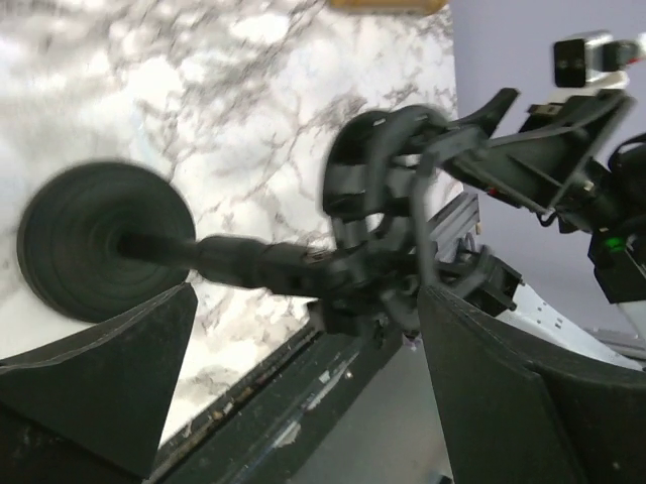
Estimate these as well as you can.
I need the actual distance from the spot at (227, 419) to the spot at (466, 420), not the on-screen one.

0.310 meters

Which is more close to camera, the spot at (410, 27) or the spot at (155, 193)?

the spot at (155, 193)

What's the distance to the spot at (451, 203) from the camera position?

0.727 meters

